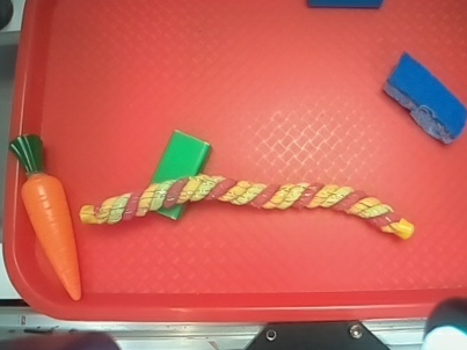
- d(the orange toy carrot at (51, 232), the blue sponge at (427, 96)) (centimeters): 28.8
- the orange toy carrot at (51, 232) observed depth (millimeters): 263
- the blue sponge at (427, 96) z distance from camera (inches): 11.1
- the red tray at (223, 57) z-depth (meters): 0.297
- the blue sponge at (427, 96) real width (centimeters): 3.1
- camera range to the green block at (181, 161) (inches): 10.8
